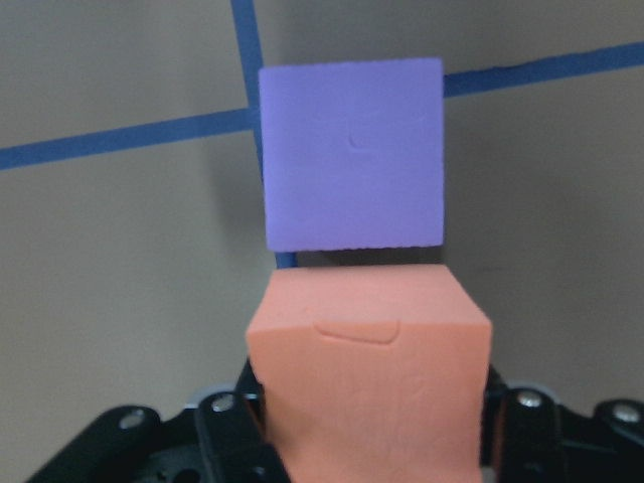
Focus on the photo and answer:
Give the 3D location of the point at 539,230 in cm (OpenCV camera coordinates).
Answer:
(9.6, -0.4, 21.6)

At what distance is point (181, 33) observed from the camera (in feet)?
0.69

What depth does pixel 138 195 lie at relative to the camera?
0.22m

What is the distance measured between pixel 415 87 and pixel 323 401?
0.10 meters

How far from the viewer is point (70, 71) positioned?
0.703ft

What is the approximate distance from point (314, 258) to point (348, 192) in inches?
2.93

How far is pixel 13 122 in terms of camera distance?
0.22 metres

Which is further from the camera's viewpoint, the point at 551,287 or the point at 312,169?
the point at 551,287

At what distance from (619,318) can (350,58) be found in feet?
0.57

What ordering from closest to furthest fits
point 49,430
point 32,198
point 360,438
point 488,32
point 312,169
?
point 360,438 → point 312,169 → point 488,32 → point 32,198 → point 49,430

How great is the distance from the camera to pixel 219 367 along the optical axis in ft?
0.77

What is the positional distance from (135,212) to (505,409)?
0.607ft

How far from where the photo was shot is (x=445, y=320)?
0.11m

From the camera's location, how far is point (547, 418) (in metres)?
0.10

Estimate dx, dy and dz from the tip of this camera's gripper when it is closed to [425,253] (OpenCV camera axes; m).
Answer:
(0.033, -0.033, 0.061)

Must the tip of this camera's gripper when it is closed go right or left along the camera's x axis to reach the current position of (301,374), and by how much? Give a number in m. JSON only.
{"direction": "left", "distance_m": 0.018}

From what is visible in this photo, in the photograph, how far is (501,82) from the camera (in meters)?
0.21

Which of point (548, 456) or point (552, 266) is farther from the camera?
point (552, 266)

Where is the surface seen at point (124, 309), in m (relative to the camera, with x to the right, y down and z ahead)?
(-0.102, 0.034, 0.232)

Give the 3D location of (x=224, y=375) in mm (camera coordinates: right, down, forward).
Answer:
(-53, 68, 236)

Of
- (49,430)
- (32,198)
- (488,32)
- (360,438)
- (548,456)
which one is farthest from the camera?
(49,430)

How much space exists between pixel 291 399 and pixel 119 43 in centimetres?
18.0

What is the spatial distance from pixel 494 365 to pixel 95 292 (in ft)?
0.65

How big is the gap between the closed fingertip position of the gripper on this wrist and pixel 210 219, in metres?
0.10

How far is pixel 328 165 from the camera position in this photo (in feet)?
0.50

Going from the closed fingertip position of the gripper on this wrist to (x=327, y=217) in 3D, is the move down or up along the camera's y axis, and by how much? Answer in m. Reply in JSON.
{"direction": "up", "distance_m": 0.046}

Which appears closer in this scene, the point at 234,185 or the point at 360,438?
the point at 360,438
